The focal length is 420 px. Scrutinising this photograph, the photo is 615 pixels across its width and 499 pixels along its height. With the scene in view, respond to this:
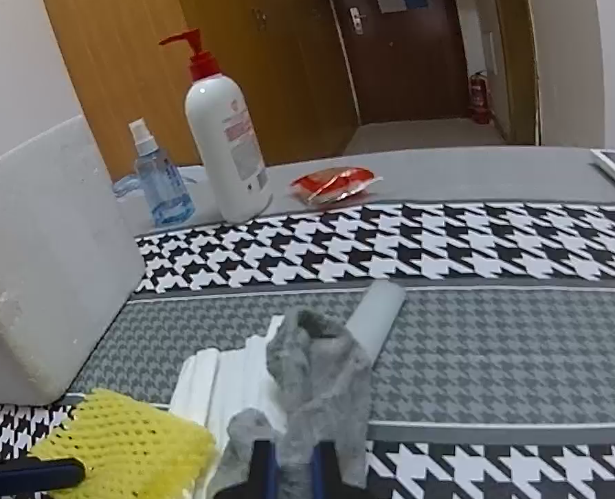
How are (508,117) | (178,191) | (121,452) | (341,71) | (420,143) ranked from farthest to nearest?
(341,71)
(420,143)
(508,117)
(178,191)
(121,452)

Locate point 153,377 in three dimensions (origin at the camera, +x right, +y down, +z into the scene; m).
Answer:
(-0.097, 0.077, 0.242)

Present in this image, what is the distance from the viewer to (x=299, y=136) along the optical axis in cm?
229.1

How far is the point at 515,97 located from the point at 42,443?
2.851 metres

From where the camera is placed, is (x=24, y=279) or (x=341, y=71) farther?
(x=341, y=71)

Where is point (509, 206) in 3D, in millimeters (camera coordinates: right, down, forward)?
(171, -44, 332)

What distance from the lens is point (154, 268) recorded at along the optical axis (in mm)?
381

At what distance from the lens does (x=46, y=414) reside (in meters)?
0.233

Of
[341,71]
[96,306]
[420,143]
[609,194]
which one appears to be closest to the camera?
[96,306]

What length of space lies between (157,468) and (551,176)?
0.421 m

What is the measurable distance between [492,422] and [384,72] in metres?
3.827

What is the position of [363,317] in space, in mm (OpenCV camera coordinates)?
(30, 36, 225)

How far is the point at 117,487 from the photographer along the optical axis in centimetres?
14.9

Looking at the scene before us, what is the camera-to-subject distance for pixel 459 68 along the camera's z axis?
333.3cm

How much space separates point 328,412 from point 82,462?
129 millimetres

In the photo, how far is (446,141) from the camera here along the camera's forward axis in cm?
300.3

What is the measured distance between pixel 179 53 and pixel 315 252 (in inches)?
52.48

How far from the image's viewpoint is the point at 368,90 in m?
3.667

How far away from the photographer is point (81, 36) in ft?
4.463

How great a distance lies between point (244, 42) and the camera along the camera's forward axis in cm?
170.5

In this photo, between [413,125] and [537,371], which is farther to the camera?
[413,125]

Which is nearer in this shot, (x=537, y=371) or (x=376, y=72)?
(x=537, y=371)

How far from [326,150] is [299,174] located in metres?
2.290
